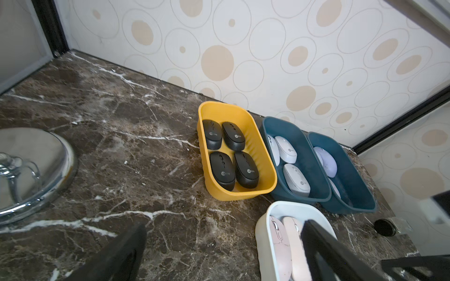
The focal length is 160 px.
The approach depth from the fingertips to the white storage box seen at (282, 209) is about 17.7 centimetres.
Seen from the wrist camera, the white storage box seen at (282, 209) is offset from the fingertips by 12.7 centimetres to the right.
